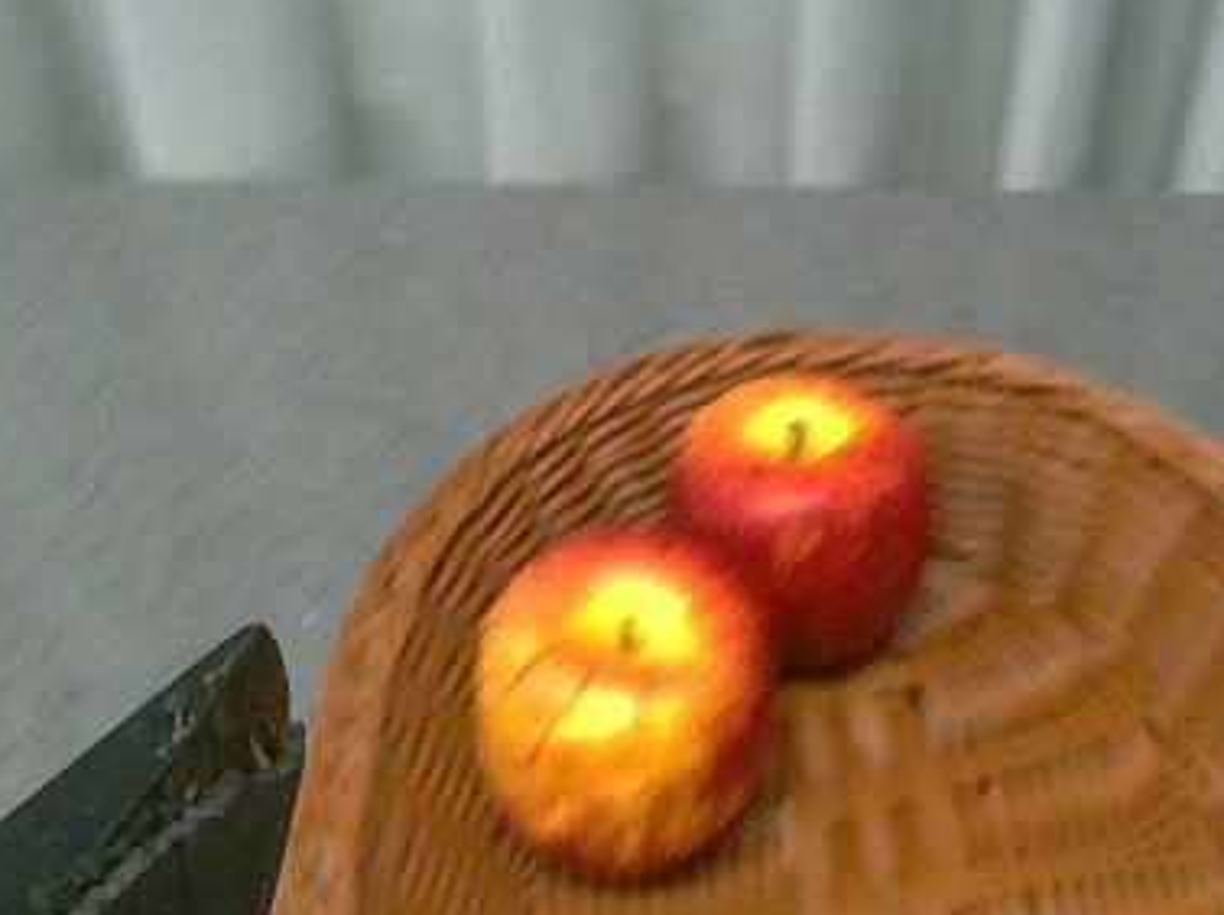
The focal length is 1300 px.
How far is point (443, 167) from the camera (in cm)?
66.0
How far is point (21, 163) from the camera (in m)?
0.641
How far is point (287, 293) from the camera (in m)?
0.528
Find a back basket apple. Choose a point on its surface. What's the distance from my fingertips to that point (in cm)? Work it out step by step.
Where the fingertips would meet: pixel (804, 646), depth ≈ 10.2 cm
Back basket apple: pixel (803, 514), depth ≈ 30.8 cm
Ahead = object depth - fingertip depth = 30.8 - 10.2 = 20.6 cm
Right of the fingertips ≈ 1.8 cm
Down from the fingertips ≈ 1.2 cm
Distance = sqrt(ahead^2 + right^2 + down^2) = sqrt(20.6^2 + 1.8^2 + 1.2^2) = 20.7 cm
